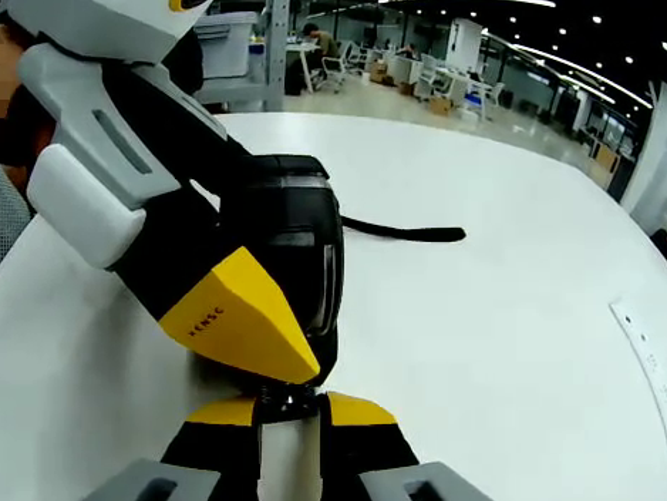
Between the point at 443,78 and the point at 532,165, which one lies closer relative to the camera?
the point at 532,165

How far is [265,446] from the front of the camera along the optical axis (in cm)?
11.2

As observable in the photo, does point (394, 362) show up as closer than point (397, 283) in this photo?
Yes

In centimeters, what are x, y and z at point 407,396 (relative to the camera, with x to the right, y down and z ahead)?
(4.1, 7.6, 14.2)

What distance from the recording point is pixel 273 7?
0.659 m

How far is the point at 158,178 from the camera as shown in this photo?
0.070 m

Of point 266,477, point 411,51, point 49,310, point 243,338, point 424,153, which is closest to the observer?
point 243,338

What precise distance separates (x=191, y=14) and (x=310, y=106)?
3.571m

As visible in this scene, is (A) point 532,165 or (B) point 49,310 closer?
(B) point 49,310

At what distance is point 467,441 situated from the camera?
123 millimetres

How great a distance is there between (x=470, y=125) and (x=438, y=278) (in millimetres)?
4188

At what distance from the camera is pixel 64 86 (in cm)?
4.6

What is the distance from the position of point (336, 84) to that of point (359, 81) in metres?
0.730

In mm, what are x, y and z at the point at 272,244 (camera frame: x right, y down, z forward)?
(-19, -2, 93)

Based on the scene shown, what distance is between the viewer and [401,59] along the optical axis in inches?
166.76

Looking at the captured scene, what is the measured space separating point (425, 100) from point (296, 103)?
2.080 m

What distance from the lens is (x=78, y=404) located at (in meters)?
0.097

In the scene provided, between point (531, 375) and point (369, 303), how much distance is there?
125mm

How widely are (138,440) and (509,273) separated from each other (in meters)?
0.285

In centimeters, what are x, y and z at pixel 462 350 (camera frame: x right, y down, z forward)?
(8.1, 6.1, 16.7)

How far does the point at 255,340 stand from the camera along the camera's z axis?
0.079 metres

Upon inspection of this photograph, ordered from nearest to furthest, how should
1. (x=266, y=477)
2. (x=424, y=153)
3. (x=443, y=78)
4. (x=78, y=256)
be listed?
(x=266, y=477), (x=78, y=256), (x=424, y=153), (x=443, y=78)

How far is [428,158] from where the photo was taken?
397 mm
